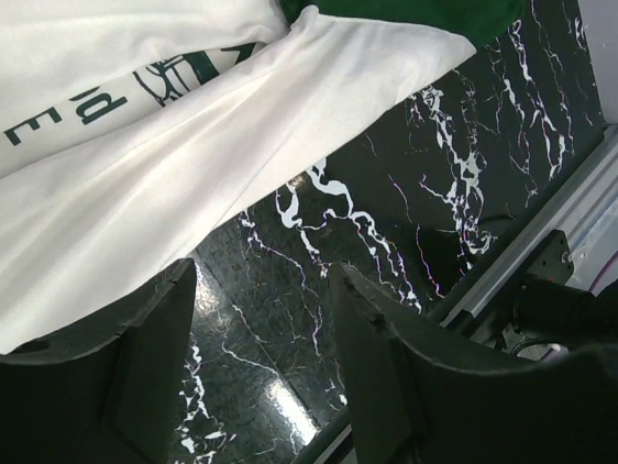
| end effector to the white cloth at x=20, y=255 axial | 56 mm |
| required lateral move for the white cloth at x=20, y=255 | left |
